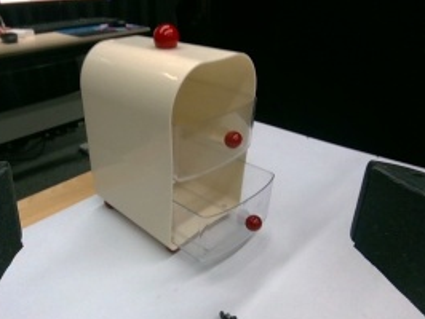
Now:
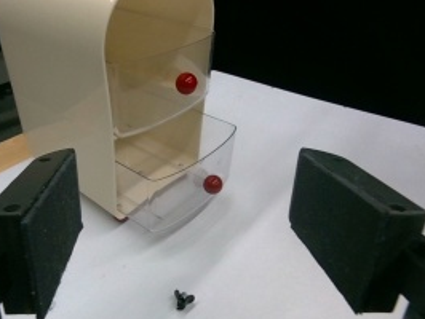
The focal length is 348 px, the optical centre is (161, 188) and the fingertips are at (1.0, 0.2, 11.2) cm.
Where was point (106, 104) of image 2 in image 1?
[169, 155]
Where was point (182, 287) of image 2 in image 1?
[226, 309]
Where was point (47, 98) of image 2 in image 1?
[117, 148]
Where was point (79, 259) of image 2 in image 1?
[137, 282]
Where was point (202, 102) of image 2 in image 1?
[245, 153]
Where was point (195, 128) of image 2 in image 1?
[238, 175]
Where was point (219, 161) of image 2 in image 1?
[259, 204]
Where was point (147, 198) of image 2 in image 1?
[198, 232]
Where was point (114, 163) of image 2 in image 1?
[171, 202]
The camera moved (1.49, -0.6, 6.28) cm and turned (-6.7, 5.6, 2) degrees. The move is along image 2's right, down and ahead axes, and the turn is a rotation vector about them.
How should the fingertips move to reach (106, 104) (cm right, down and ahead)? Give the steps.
In image 1: (169, 155)
Lens distortion: small
With the camera's turn undone = (169, 155) rotated by (6.7, -5.6, -2) degrees = (133, 113)
Disparity in x = 133 - 106 = 27 px
Pixels from centre = 133 - 161 = -28 px
Depth = (focal length · move right - pixels from centre · move ahead) / disparity = (348 · 1.49 - (-28) · 6.28) / 27 = (518.52 - (-175.84)) / 27 = 694.36 / 27 = 25.7 cm
Right of the camera = (x - centre x) · depth / focal length = (106 - 161) · 25.7 / 348 = -4.1 cm
Down from the camera = (y - centre y) · depth / focal length = (104 - 188) · 25.7 / 348 = -6.2 cm
Offset = (right, down, depth) - fingertips = (-4.1, -6.2, 25.7) - (1.0, 0.2, 11.2) = (-5.1, -6.4, 14.5) cm
If I closed now, would that point be between the fingertips? no
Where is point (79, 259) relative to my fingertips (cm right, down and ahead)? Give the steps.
In image 1: (137, 282)
Lens distortion: small
With the camera's turn undone = (137, 282) rotated by (6.7, -5.6, -2) degrees = (106, 242)
Disparity in x = 106 - 79 = 27 px
Pixels from centre = 106 - 161 = -55 px
Depth = (focal length · move right - pixels from centre · move ahead) / disparity = (348 · 1.49 - (-55) · 6.28) / 27 = (518.52 - (-345.4)) / 27 = 863.92 / 27 = 32.0 cm
Right of the camera = (x - centre x) · depth / focal length = (79 - 161) · 32.0 / 348 = -7.5 cm
Down from the camera = (y - centre y) · depth / focal length = (259 - 188) · 32.0 / 348 = 6.5 cm
Offset = (right, down, depth) - fingertips = (-7.5, 6.5, 32.0) - (1.0, 0.2, 11.2) = (-8.5, 6.3, 20.8) cm
If I closed now, would that point be between the fingertips? no
